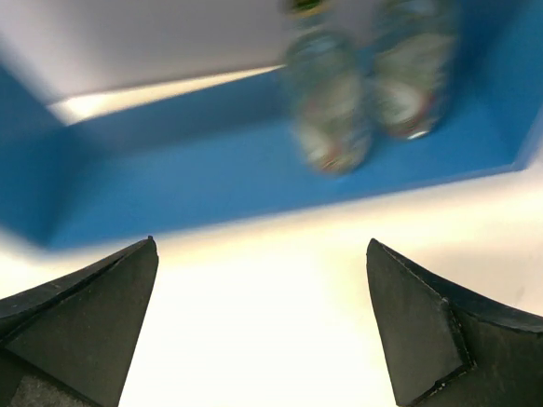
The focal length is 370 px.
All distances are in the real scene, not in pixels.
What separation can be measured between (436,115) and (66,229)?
1.339 ft

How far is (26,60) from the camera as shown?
0.504 metres

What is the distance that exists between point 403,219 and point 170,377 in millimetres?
243

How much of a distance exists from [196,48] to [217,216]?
9.31 inches

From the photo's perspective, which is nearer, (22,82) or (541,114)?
(541,114)

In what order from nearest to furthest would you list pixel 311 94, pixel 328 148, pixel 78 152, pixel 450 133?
pixel 311 94 < pixel 328 148 < pixel 450 133 < pixel 78 152

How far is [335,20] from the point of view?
42.8 centimetres

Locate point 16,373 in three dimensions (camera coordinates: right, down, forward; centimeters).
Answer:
(-5.0, 3.3, 7.1)

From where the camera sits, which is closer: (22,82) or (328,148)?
(328,148)

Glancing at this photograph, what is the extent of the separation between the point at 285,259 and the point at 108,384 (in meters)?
0.233

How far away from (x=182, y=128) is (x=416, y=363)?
1.327 feet

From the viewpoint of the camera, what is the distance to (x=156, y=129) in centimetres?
45.8

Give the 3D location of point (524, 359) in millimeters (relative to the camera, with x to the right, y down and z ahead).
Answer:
(38, 23, 54)

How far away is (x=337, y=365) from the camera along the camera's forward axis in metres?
0.279

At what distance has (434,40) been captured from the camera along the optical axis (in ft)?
0.893

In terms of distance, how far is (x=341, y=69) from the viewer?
0.261 m

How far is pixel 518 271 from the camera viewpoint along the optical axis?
0.914 feet

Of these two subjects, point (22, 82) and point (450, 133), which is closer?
point (450, 133)

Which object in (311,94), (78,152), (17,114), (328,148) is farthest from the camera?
(78,152)

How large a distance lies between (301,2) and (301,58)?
3.6 centimetres

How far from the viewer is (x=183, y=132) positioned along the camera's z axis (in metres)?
0.443

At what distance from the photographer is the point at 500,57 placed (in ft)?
0.999

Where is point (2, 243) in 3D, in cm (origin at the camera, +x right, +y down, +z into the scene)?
(-32.5, 4.8, 43.9)
